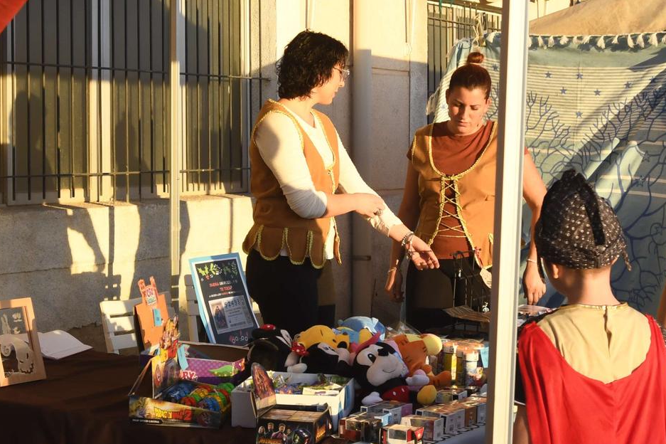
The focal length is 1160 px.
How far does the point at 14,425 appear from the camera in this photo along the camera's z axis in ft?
10.6

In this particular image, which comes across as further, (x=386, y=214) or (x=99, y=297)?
(x=99, y=297)

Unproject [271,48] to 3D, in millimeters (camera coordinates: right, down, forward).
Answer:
(-432, -1217, 8062)

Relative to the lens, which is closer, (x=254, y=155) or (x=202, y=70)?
(x=254, y=155)

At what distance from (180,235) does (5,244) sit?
106 cm

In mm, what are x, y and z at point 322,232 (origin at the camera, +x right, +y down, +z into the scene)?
(-39, 37, 4318)

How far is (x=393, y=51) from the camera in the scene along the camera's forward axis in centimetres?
908

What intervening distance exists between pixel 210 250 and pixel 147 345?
12.9ft

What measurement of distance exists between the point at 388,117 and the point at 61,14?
319 centimetres

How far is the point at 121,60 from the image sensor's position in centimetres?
703

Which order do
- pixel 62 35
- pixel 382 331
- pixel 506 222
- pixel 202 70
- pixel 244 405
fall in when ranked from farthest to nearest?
pixel 202 70 > pixel 62 35 > pixel 382 331 > pixel 244 405 > pixel 506 222

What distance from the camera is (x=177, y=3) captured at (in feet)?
18.5

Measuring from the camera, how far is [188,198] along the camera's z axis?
296 inches

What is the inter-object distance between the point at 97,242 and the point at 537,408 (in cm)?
447

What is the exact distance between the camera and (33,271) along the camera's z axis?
242 inches

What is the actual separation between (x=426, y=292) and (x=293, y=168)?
4.09 ft

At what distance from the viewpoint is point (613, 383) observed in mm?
2497

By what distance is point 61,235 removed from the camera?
6.31 metres

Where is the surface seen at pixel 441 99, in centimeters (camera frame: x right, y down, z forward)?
(71, -80, 755)

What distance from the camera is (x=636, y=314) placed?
2.56 metres

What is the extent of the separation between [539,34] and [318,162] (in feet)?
14.6

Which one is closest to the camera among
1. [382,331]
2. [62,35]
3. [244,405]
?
[244,405]

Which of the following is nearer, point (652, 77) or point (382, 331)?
point (382, 331)
